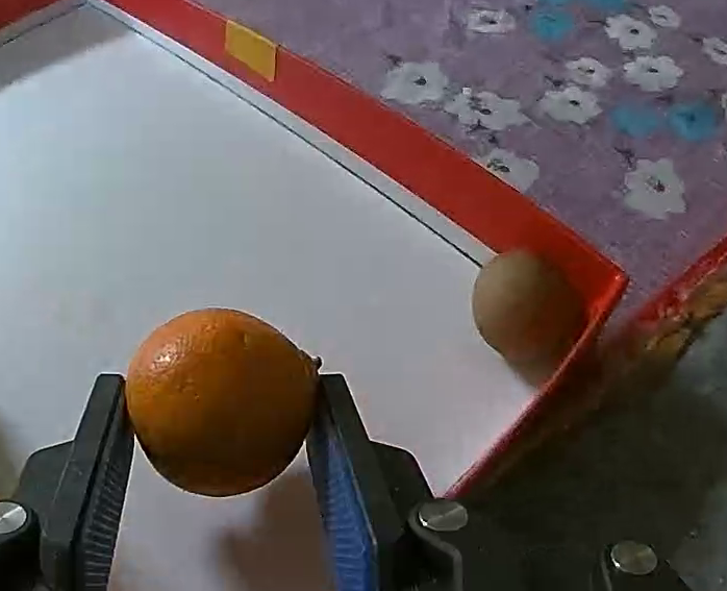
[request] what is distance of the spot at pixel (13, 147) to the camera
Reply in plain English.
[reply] Looks like 19.1 centimeters.
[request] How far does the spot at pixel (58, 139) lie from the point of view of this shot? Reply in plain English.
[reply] I'd say 19.4 centimeters.
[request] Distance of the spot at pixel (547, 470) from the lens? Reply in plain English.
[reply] About 13.9 centimeters from the camera.
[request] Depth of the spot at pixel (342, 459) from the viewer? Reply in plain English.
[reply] It's 9.6 centimeters away.
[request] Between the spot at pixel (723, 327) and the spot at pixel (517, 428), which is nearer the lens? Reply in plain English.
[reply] The spot at pixel (517, 428) is nearer the lens.
